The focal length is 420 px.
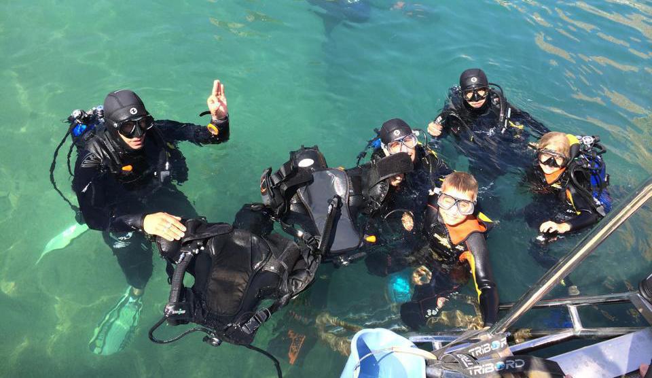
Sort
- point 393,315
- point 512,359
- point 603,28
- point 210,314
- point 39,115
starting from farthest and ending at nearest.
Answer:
1. point 603,28
2. point 39,115
3. point 393,315
4. point 210,314
5. point 512,359

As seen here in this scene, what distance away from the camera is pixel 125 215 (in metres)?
3.92

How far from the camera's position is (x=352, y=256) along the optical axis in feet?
14.6

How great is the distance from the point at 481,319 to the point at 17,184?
19.2 ft

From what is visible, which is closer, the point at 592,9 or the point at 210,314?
the point at 210,314

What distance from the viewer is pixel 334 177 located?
447 cm

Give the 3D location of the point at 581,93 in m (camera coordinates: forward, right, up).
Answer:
(7.80, 4.70, 1.75)

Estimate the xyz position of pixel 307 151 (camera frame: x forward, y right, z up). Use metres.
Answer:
(4.62, -0.20, 0.41)

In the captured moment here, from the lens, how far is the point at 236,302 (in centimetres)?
380

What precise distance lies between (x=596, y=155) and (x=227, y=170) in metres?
4.63

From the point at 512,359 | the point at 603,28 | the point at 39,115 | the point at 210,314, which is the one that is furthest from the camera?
the point at 603,28

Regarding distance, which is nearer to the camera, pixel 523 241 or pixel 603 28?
pixel 523 241

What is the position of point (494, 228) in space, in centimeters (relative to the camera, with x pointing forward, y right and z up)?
(543, 216, -50)

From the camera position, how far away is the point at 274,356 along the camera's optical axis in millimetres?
4066

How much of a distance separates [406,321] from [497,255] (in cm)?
162

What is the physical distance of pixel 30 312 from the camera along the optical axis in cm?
449

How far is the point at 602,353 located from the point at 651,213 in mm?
4040

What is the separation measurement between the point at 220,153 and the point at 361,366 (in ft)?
13.6

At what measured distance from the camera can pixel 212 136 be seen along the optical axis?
4.71m

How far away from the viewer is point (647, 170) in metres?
6.65

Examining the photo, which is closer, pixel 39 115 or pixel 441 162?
pixel 441 162

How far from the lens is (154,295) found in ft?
15.3

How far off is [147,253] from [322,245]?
225 cm
